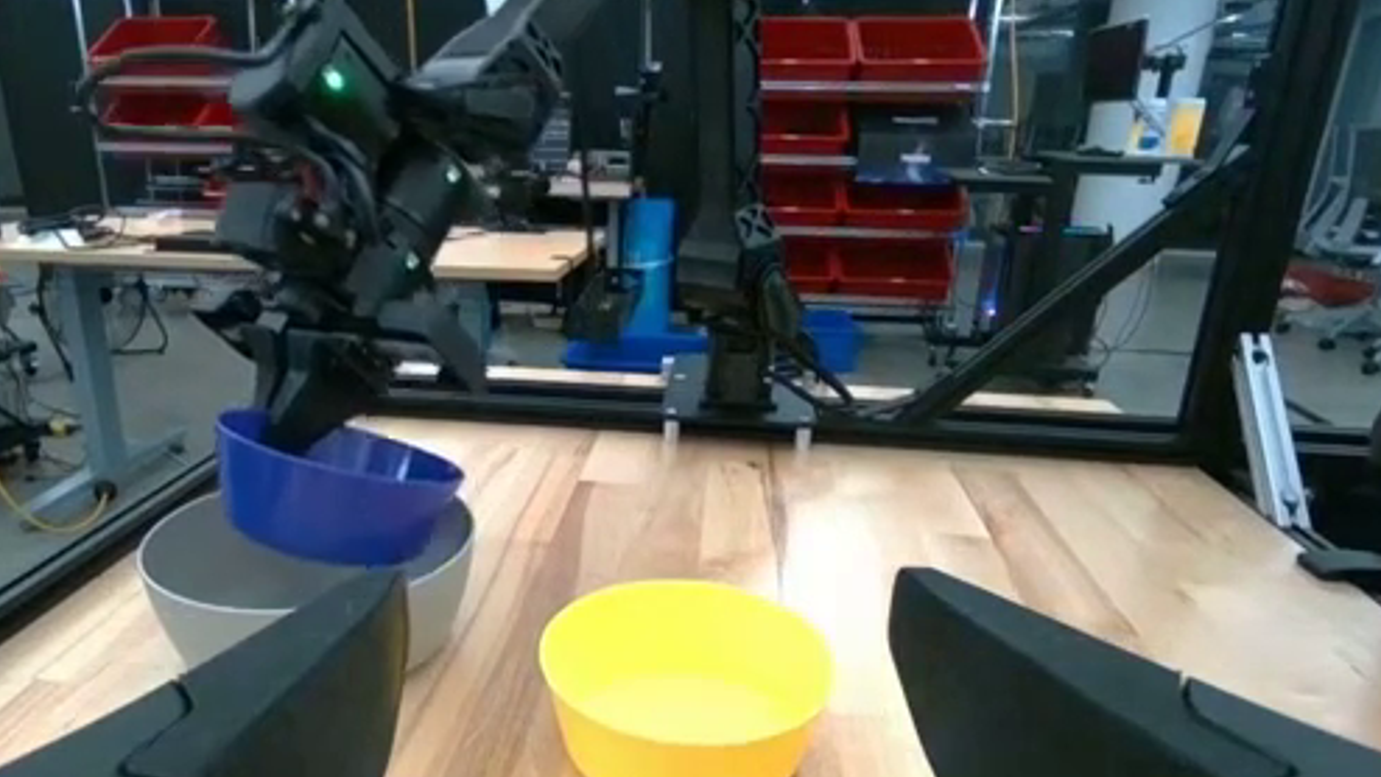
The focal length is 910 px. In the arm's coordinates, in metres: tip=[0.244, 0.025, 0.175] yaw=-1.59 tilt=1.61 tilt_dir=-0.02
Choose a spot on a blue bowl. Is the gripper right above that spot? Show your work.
Blue bowl: at (339, 507)
Spot straight below the gripper: below the image
Offset right in the image ≈ -0.111 m
Offset up in the image ≈ 0.268 m
Image right, in the arm's axes = (cos(yaw), sin(yaw)) = (cos(-1.59), sin(-1.59)) = (-0.019, -1.000)
Image up, in the arm's axes = (-sin(yaw), cos(yaw)) = (1.000, -0.019)
Move = offset right · image right + offset up · image up = -0.111 · (-0.019, -1.000) + 0.268 · (1.000, -0.019) = (0.270, 0.106) m
Goal = tip + move = (0.244, 0.025) + (0.270, 0.106) = (0.514, 0.131) m
Distance to move = √(0.270² + 0.106²) = 0.290 m
Lined up (within 0.02 m)? 0.290 ≥ 0.02, so no
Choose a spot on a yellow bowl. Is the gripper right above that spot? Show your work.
Yellow bowl: at (689, 672)
Spot straight below the gripper: below the image
Offset right in the image ≈ 0.046 m
Offset up in the image ≈ 0.269 m
Image right, in the arm's axes = (cos(yaw), sin(yaw)) = (cos(-1.59), sin(-1.59)) = (-0.019, -1.000)
Image up, in the arm's axes = (-sin(yaw), cos(yaw)) = (1.000, -0.019)
Move = offset right · image right + offset up · image up = 0.046 · (-0.019, -1.000) + 0.269 · (1.000, -0.019) = (0.268, -0.051) m
Goal = tip + move = (0.244, 0.025) + (0.268, -0.051) = (0.512, -0.026) m
Distance to move = √(0.268² + (-0.051)²) = 0.273 m
Lined up (within 0.02 m)? 0.273 ≥ 0.02, so no
